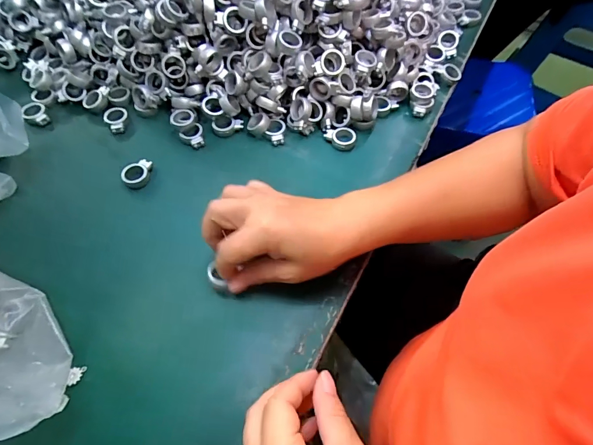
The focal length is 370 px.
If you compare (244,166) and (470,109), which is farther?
(470,109)

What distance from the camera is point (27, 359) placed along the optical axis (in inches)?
10.54

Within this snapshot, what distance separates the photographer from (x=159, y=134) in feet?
1.370

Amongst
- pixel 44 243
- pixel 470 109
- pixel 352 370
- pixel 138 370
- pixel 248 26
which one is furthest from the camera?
pixel 470 109

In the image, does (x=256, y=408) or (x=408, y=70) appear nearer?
(x=256, y=408)

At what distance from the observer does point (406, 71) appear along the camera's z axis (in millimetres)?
422

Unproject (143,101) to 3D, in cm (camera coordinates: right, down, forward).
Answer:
(-17.9, -14.1, 42.6)

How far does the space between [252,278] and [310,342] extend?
7.0 centimetres

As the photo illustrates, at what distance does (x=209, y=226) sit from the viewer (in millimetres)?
301

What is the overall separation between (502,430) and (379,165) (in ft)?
0.918

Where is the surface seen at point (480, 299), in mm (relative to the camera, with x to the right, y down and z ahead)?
(112, 47, 224)

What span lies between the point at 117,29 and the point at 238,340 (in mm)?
357

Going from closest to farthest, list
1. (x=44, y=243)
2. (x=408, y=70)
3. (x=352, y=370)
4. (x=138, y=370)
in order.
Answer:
(x=138, y=370)
(x=44, y=243)
(x=408, y=70)
(x=352, y=370)

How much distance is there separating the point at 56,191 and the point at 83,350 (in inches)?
6.61

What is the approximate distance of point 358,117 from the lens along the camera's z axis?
40.6 cm

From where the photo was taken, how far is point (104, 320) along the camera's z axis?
0.304 metres

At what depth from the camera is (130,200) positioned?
0.366 meters

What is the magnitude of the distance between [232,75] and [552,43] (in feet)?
3.392

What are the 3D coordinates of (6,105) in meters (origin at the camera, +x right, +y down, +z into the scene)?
(-0.307, -0.124, 0.387)

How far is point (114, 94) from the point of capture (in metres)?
0.438

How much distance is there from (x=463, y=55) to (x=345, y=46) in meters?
0.191

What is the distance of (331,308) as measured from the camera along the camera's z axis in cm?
31.2

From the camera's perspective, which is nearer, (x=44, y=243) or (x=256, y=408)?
(x=256, y=408)
